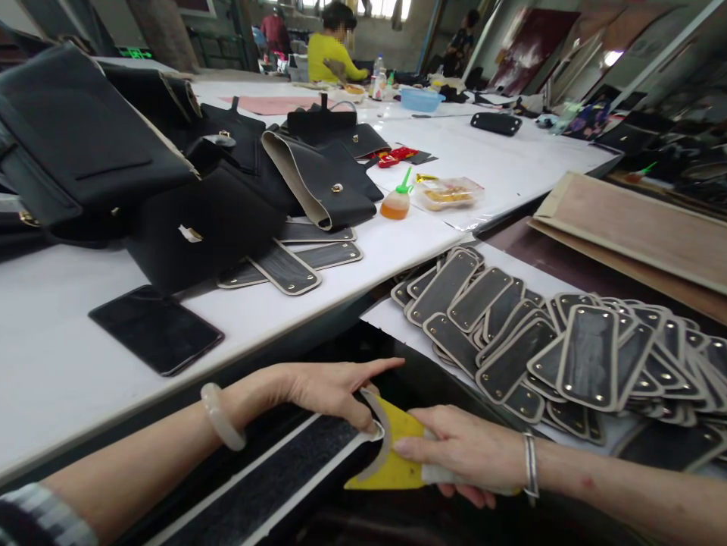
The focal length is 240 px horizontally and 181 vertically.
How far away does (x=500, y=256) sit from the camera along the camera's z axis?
0.612 meters

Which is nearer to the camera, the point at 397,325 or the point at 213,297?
the point at 213,297

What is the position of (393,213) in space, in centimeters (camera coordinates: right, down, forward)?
(6.8, -17.8, 52.2)

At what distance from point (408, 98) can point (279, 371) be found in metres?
1.753

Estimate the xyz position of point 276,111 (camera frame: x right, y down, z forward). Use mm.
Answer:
(-351, -860, 897)

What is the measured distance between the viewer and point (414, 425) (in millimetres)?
250

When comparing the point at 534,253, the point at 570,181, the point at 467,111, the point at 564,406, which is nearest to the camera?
the point at 564,406

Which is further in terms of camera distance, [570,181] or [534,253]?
[570,181]

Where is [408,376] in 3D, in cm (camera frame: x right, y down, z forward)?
(15.1, 46.3, 82.2)

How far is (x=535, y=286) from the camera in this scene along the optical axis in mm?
565

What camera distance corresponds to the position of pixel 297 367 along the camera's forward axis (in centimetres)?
24.5

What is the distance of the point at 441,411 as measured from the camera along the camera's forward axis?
241mm

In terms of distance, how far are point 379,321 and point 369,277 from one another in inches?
4.66

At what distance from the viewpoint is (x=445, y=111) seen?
1.288 metres

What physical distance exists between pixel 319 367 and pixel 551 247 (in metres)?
0.767

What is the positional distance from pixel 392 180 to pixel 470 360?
61.0 centimetres

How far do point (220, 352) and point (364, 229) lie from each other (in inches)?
14.39

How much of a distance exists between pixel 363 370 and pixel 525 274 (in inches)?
20.78

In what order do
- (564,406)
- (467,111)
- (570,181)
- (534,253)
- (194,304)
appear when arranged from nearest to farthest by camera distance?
(194,304) < (564,406) < (534,253) < (570,181) < (467,111)

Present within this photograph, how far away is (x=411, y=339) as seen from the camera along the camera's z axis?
0.435m

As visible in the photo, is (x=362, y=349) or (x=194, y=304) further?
(x=362, y=349)

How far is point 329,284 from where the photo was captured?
38.3 cm

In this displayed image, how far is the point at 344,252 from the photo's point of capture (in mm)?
437
